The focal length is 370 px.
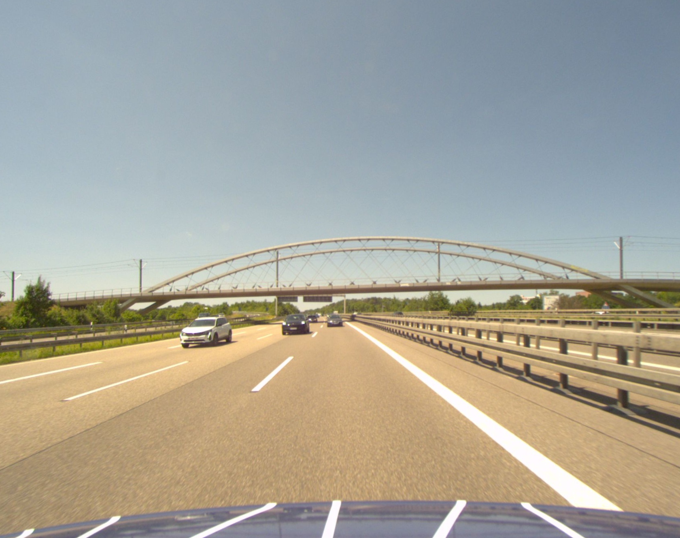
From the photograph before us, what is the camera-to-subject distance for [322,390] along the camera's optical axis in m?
7.60

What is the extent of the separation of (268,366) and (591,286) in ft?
222

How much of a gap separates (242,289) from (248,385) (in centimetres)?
5886

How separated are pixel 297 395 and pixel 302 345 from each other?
11524 millimetres

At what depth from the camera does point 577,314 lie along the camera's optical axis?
35.2m

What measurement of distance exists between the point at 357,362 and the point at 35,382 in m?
9.57

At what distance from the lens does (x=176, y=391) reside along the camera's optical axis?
8.14m

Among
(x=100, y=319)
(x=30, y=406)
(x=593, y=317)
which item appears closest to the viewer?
(x=30, y=406)

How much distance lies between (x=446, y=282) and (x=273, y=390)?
5538cm

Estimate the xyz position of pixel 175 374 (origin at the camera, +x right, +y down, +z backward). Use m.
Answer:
(-4.95, 3.16, -10.70)

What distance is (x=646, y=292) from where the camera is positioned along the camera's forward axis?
56367 millimetres

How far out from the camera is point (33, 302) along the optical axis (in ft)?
134

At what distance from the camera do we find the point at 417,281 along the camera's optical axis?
61.7 metres

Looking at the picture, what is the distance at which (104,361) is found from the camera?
14991 mm

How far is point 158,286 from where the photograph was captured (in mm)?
68111

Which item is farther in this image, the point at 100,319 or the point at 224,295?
the point at 224,295

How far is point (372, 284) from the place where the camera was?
61.8 meters

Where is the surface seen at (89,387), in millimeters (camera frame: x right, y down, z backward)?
(-6489, 3049, -9175)

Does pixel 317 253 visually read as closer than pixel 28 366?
No

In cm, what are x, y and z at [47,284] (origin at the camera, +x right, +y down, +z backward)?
(-3408, 183, -4277)

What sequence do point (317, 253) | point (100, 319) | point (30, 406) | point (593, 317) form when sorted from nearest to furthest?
point (30, 406)
point (593, 317)
point (100, 319)
point (317, 253)

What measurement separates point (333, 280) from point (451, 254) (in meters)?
24.0

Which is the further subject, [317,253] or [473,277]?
[317,253]
